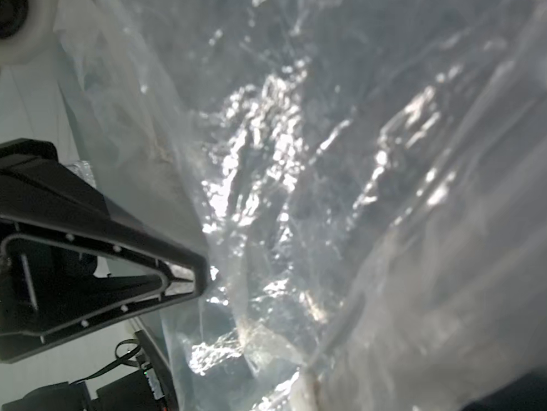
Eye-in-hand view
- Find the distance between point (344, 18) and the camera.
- 6.6 centimeters
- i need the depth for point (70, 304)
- 17.2 centimeters
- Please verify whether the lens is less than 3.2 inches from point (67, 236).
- no
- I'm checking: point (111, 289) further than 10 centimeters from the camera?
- yes
